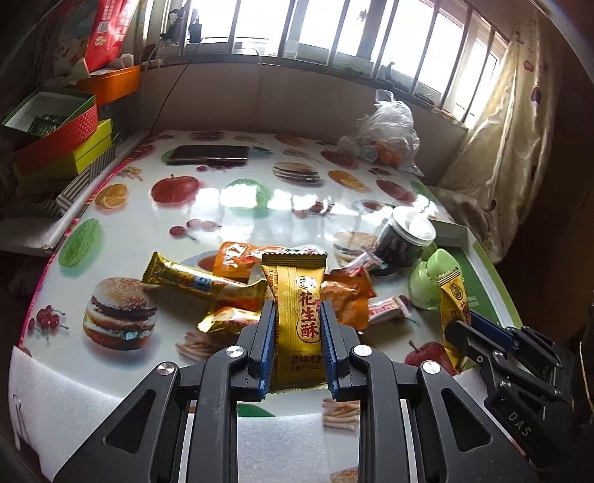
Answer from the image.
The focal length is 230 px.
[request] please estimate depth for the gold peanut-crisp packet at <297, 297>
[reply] About 11.7 centimeters
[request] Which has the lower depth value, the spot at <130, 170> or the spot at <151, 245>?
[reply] The spot at <151, 245>
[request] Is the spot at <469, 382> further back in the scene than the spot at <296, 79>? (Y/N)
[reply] N
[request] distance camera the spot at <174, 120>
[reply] About 49.6 centimeters
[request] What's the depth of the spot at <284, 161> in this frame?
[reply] About 45.6 centimeters
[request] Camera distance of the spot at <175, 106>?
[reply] About 47.3 centimeters
